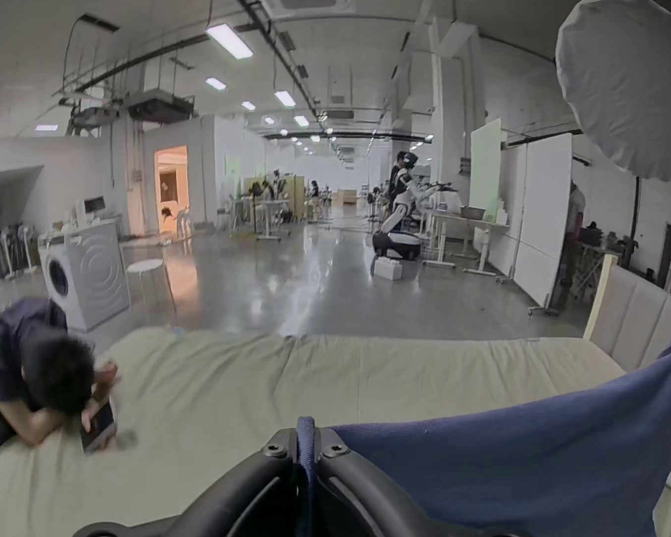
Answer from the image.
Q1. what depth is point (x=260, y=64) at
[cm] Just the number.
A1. 544.6

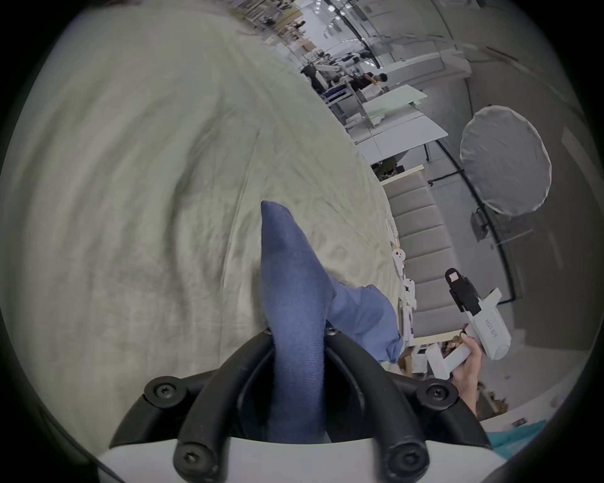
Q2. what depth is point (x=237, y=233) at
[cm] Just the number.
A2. 16.2

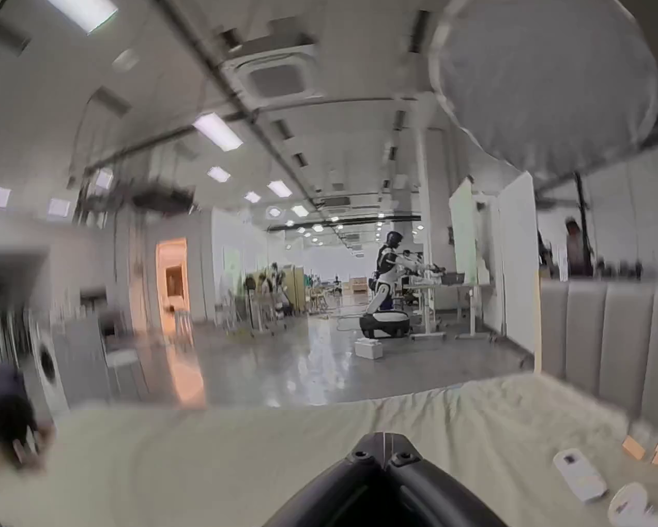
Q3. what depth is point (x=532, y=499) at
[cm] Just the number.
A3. 28.5

